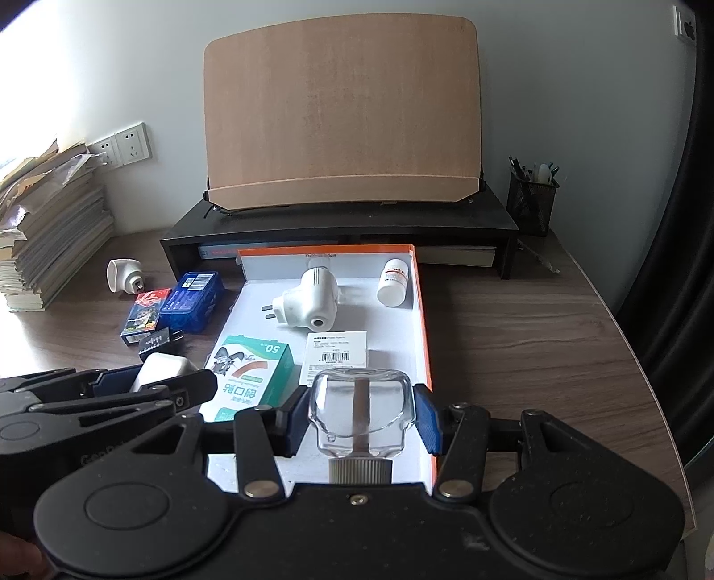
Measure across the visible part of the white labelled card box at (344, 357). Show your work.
Real size ≈ 5.8 cm
Opposite edges: (304, 359), (368, 357)
Size in pixels = √((368 - 304)² + (359 - 357)²) = 64 px
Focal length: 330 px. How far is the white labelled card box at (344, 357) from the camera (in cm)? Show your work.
Distance = focal length × real size / size in pixels = 330 × 5.8 / 64 = 29.9 cm
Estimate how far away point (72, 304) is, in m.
0.446
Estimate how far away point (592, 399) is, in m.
0.265
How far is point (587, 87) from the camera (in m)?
0.380
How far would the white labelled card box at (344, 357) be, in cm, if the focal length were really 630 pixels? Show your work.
Distance = focal length × real size / size in pixels = 630 × 5.8 / 64 = 57.1 cm
